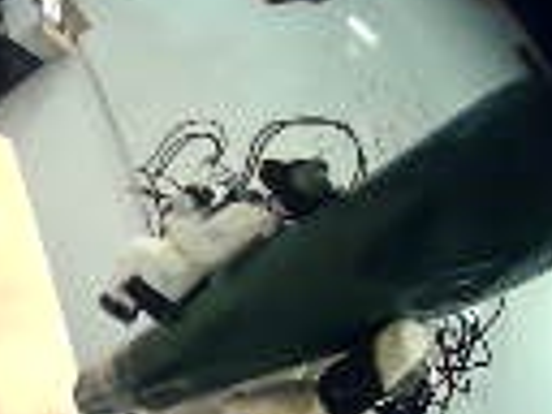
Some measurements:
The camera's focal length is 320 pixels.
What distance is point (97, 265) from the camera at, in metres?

1.102

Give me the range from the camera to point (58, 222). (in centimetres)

113.4

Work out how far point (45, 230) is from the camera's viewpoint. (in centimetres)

112.5

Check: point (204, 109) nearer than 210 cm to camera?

yep

